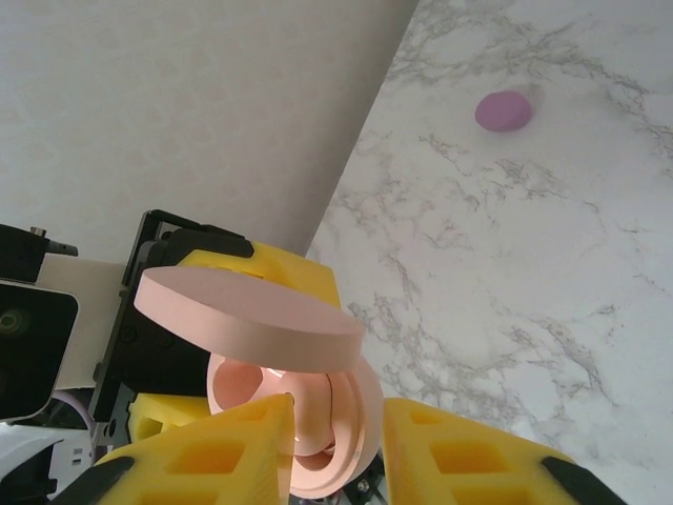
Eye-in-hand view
If you measured straight from the spot at (582,397) to the spot at (464,343) with a ruler, what would you get?
0.126 m
how far away is the spot at (24,104) from the camera in this shot
0.506 m
From where the camera is, is the spot at (582,397) the more distant one compared to the spot at (121,348)? (Y/N)
Y
Depth of the spot at (420,413) from the viewer?
0.081 m
Would you say the spot at (354,314) or the spot at (657,463) is farther from the camera?
the spot at (354,314)
Tell me the distance from the viewpoint to the spot at (464,343).
0.456 m
